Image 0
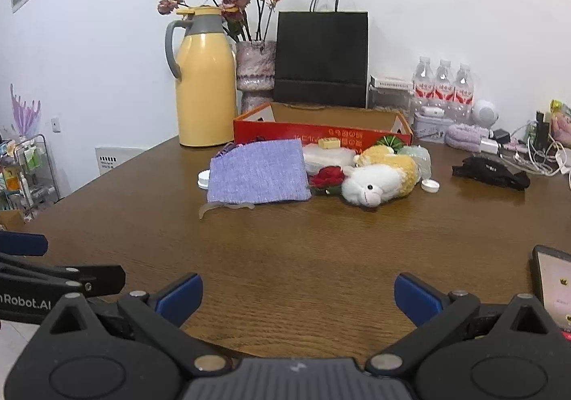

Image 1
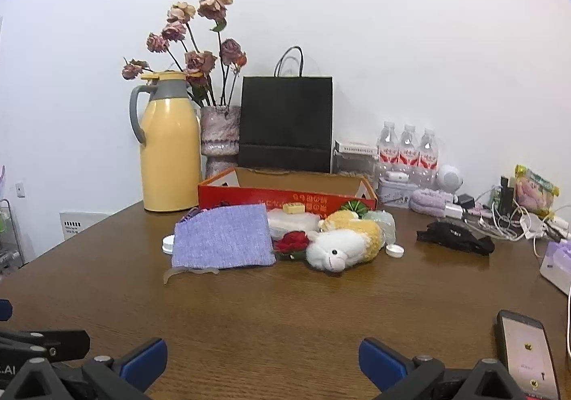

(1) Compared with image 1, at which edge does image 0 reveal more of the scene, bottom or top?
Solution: Bottom.
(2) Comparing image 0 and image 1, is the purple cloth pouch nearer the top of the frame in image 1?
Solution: No.
